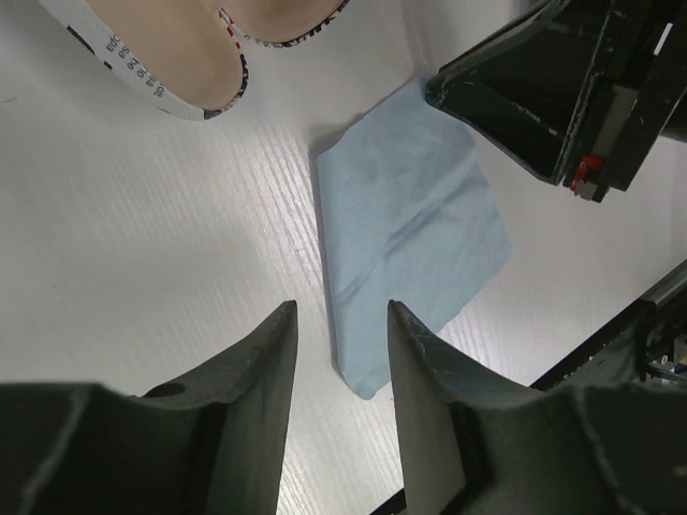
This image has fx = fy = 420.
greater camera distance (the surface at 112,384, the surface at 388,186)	The surface at 388,186.
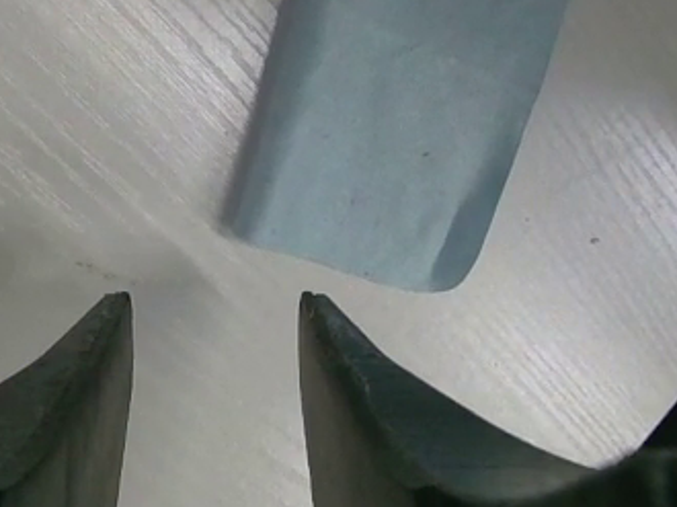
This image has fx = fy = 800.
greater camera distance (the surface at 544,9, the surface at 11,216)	The surface at 544,9.
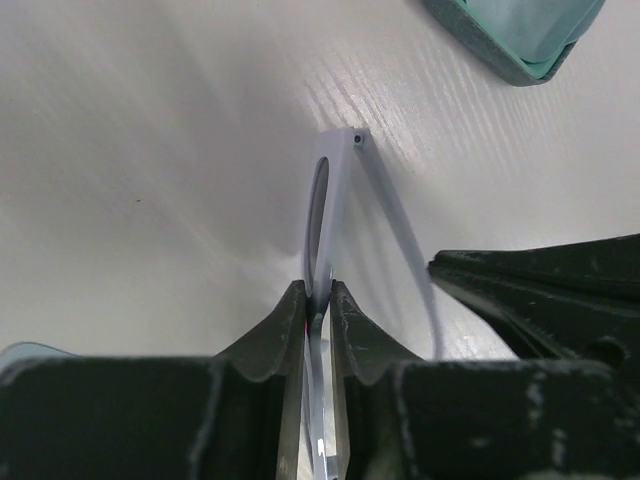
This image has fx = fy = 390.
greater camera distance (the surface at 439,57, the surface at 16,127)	The surface at 439,57.
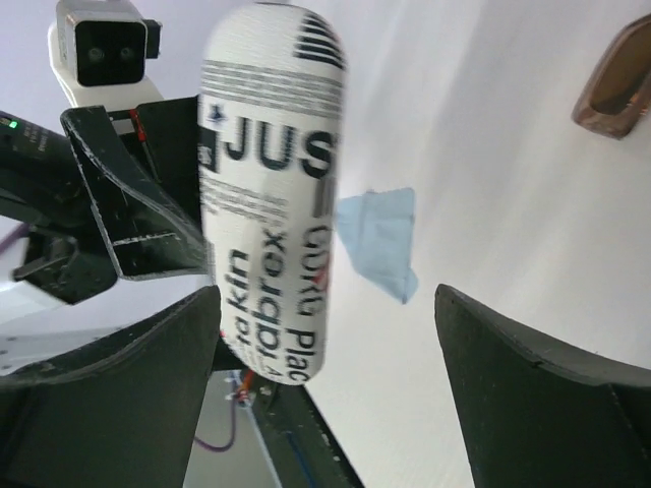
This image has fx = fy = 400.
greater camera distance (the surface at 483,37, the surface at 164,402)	The surface at 483,37.
